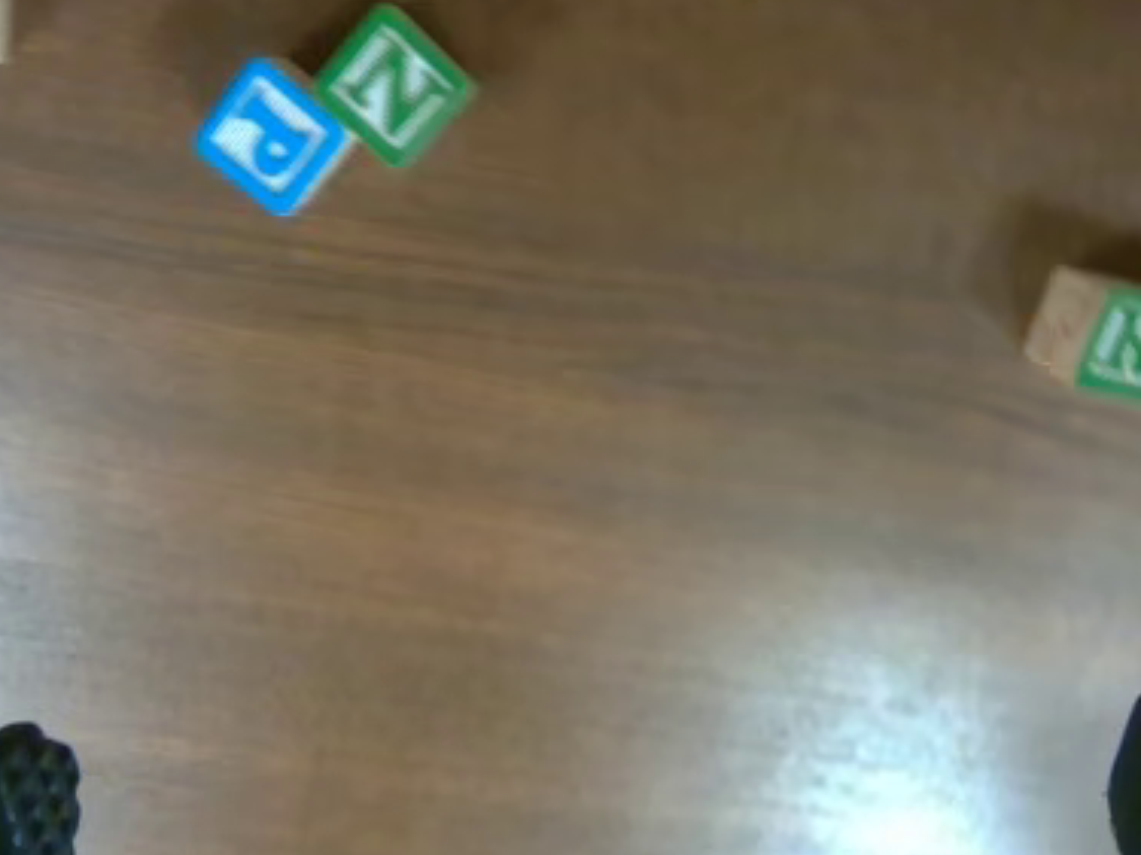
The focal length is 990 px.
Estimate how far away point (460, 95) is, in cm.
25.5
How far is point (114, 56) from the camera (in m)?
0.276
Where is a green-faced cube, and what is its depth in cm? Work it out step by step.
Pixel: (397, 89)
Opposite edges: (349, 41), (439, 132)
Size in pixels = √((439 - 349)² + (132 - 41)²) = 128 px
Actual size ≈ 3.1 cm
Depth = focal length · actual size / size in pixels = 990 · 3.1 / 128 = 24.0 cm
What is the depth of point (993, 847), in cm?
38.6
